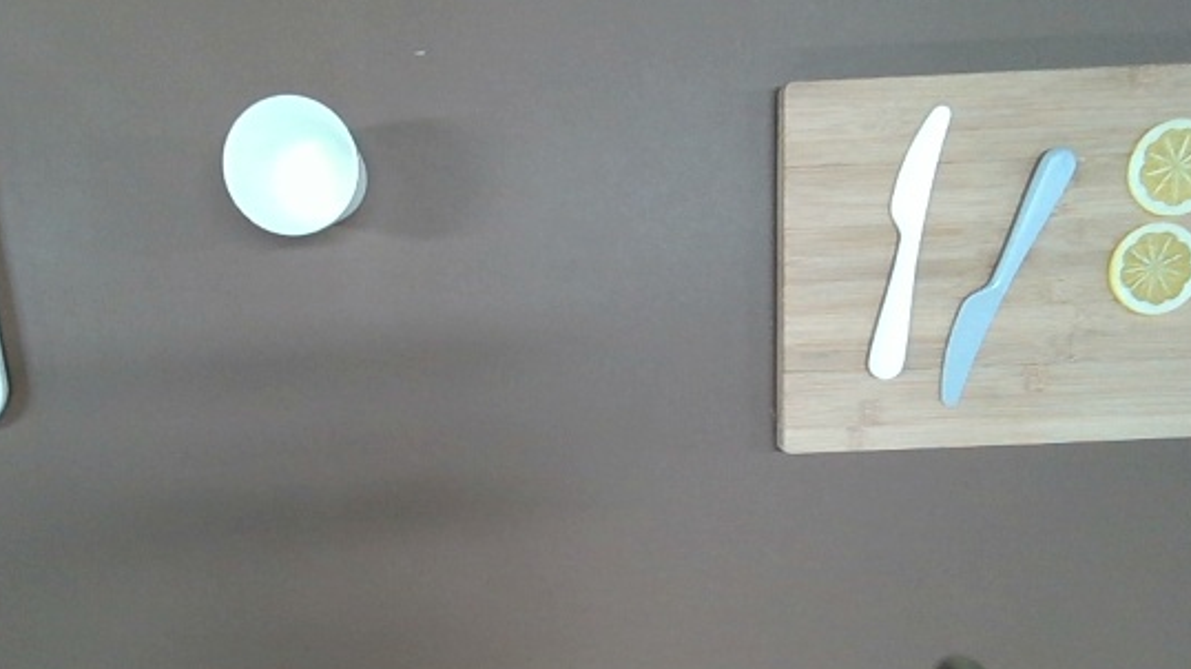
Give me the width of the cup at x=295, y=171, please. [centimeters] 7.7 centimeters
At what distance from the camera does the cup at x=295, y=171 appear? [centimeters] 50.2 centimeters
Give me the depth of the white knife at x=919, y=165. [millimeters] 533 millimeters
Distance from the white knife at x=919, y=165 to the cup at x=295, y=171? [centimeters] 38.3 centimeters
